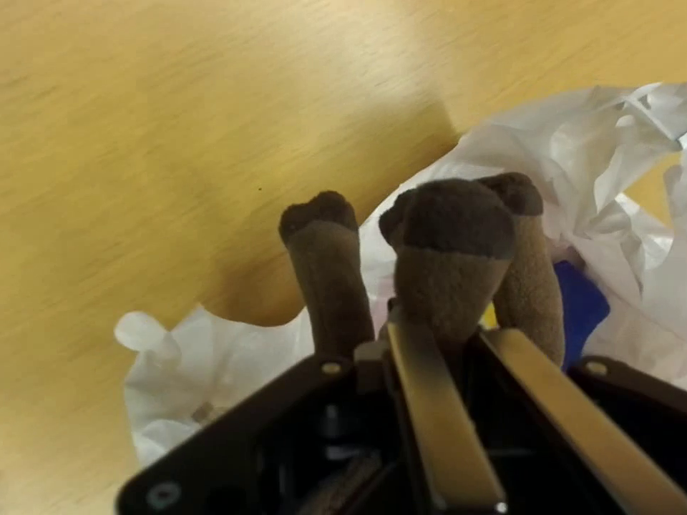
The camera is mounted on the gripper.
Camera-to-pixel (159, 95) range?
Around 291mm.
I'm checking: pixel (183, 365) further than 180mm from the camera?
Yep.
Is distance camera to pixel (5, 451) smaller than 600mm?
Yep.
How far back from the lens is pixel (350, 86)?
Depth: 331mm.
